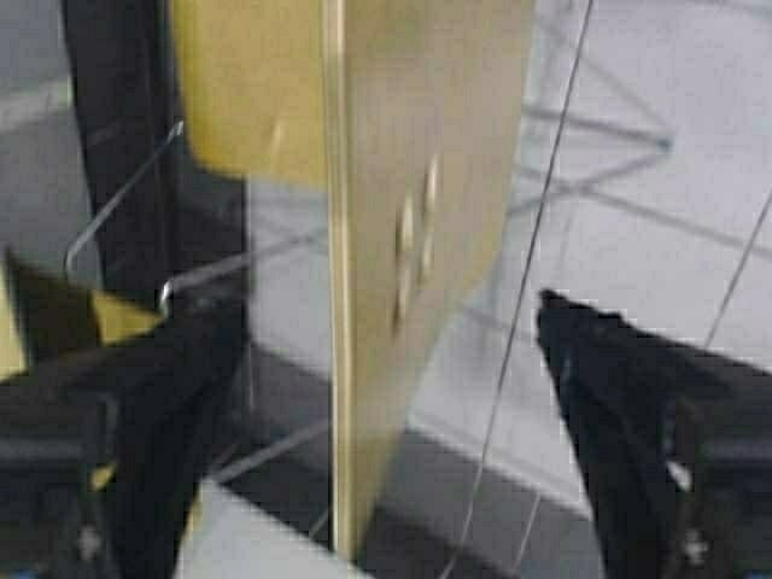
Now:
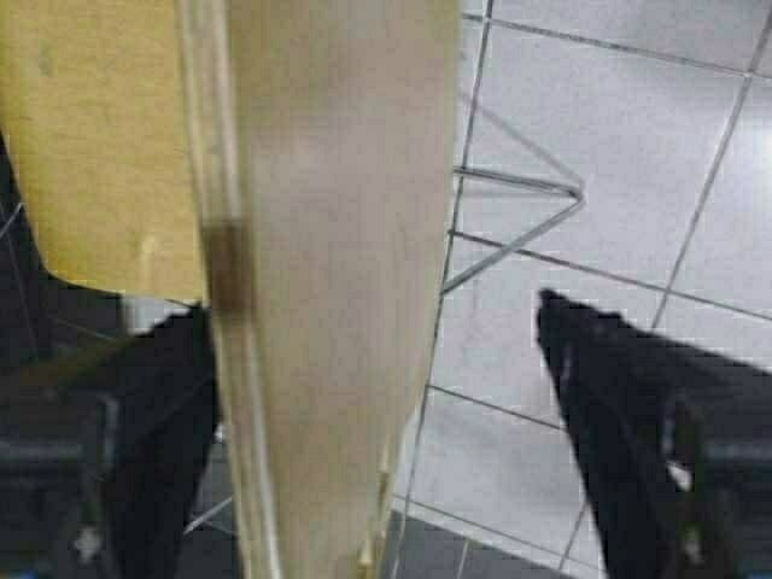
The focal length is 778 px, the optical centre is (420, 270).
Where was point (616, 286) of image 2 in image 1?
[697, 241]
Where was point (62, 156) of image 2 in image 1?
[217, 48]
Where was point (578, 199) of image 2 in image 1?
[668, 149]
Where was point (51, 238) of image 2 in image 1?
[200, 122]
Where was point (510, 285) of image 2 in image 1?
[599, 234]
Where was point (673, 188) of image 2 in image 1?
[761, 143]
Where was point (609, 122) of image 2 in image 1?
[703, 75]
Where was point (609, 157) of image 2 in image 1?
[701, 110]
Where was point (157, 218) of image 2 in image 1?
[287, 106]
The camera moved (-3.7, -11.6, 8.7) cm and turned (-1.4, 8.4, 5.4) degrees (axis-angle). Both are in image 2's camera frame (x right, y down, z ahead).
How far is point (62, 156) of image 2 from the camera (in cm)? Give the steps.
In image 1: (217, 48)
Lens distortion: small
Without the rotation = (217, 48) rotated by (1.4, -8.4, -5.4) degrees = (65, 42)
Parallax in y = 42 − 156 = -114 px
Pixels from centre = 42 − 270 = -228 px
Depth = (focal length × move down − pixels from centre × move ahead) / parallax = (778 × (-11.6) − (-228) × 8.7) / (-114) = (-9024.8 − (-1983.6)) / (-114) = -7041.2 / (-114) = 61.8 cm
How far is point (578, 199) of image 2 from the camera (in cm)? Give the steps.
In image 1: (668, 149)
Lens distortion: small
Without the rotation = (668, 149) rotated by (1.4, -8.4, -5.4) degrees = (535, 117)
Parallax in y = 117 − 199 = -82 px
Pixels from centre = 117 − 270 = -153 px
Depth = (focal length × move down − pixels from centre × move ahead) / parallax = (778 × (-11.6) − (-153) × 8.7) / (-82) = (-9024.8 − (-1331.1)) / (-82) = -7693.7 / (-82) = 93.8 cm
